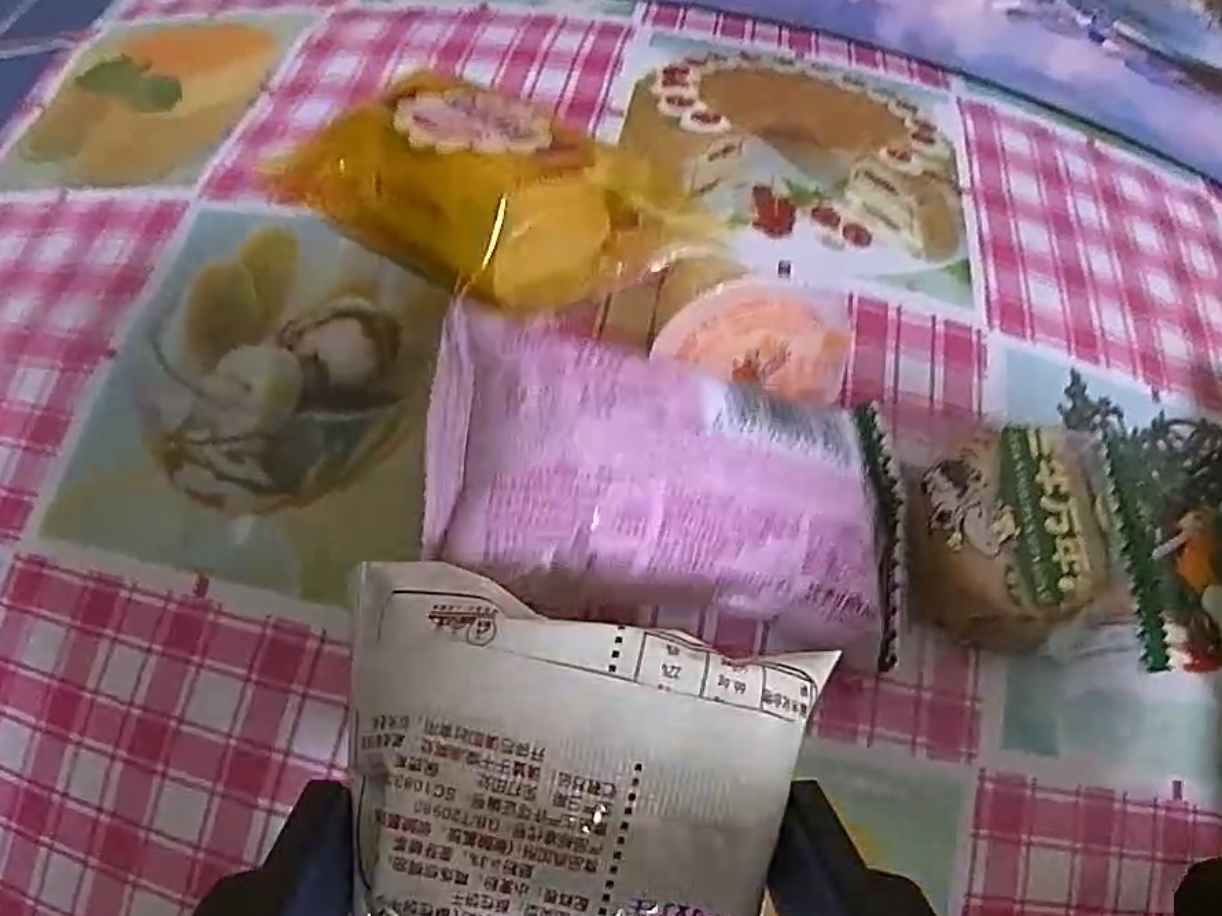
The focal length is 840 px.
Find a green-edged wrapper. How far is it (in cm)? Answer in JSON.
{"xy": [1012, 533], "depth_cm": 17.0}
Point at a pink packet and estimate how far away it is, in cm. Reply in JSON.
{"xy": [640, 492], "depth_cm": 14.4}
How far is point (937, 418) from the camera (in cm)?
20.7
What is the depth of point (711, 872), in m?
0.107
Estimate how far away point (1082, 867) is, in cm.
16.2
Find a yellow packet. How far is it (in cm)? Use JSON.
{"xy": [462, 187], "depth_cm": 17.8}
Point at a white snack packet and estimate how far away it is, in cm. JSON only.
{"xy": [573, 779], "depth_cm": 10.8}
